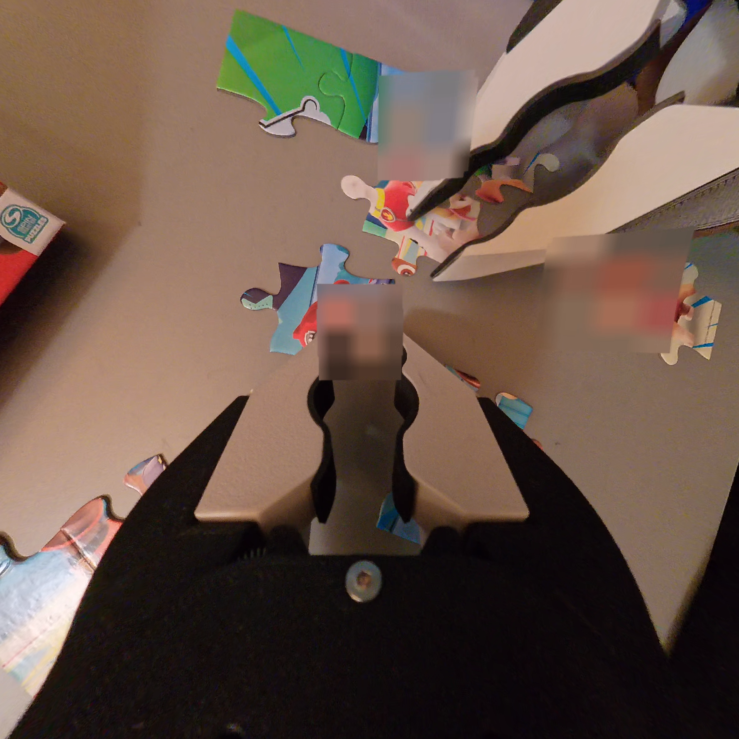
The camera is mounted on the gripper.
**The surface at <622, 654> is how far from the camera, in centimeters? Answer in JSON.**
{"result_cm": 4.6}

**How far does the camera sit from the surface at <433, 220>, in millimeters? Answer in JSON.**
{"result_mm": 168}

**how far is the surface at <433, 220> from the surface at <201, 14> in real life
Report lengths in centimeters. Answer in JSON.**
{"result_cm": 14.8}

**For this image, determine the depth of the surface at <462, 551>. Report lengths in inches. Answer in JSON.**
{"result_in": 2.5}

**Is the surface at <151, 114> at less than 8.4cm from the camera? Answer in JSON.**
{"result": false}

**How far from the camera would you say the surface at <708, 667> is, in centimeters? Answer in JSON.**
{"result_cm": 17.2}

